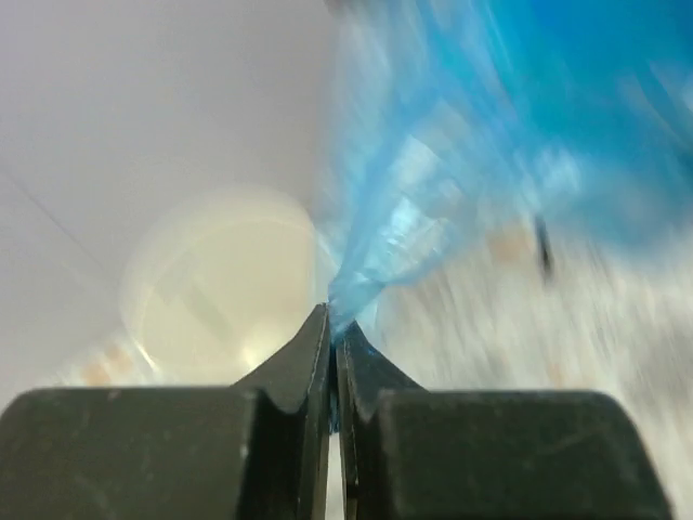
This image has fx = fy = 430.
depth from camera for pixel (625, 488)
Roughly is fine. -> 3 cm.
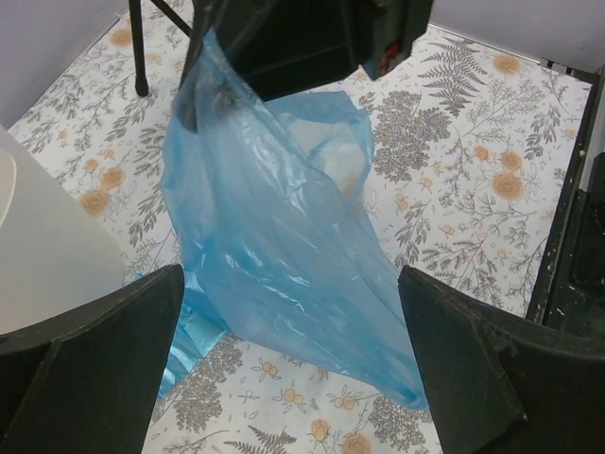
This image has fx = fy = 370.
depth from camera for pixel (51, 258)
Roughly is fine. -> 29 cm.
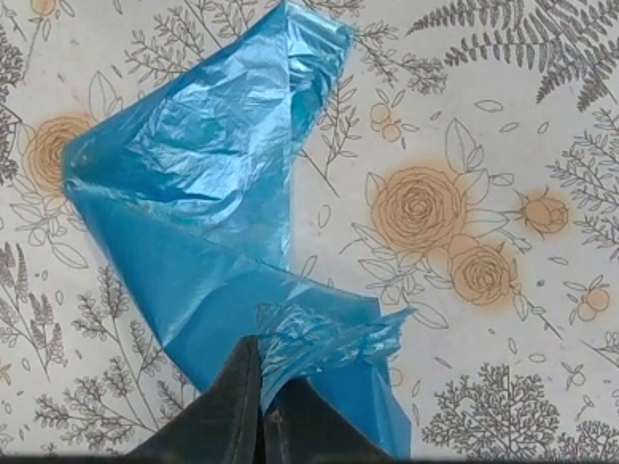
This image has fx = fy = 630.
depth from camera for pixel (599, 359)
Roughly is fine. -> 28 cm.
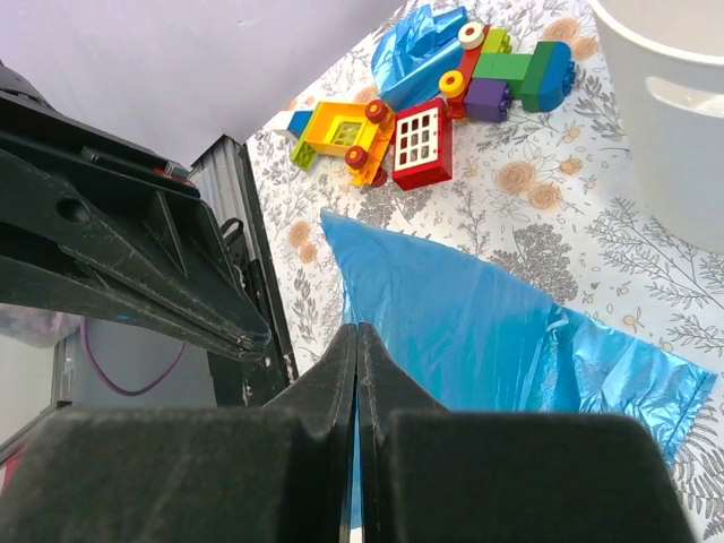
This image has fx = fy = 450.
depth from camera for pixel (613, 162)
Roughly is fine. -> 42 cm.
